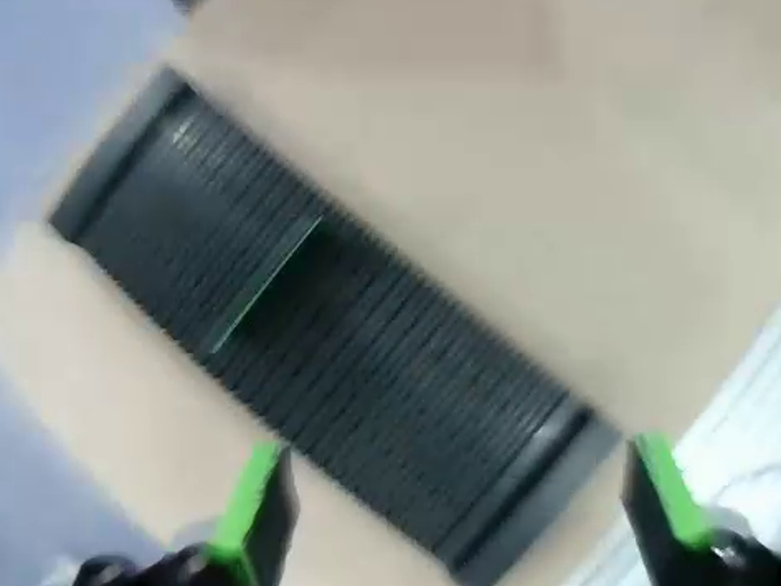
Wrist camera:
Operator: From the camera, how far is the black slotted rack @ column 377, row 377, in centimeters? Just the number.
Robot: 45.2
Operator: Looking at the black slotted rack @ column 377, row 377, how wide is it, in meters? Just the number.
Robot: 0.166
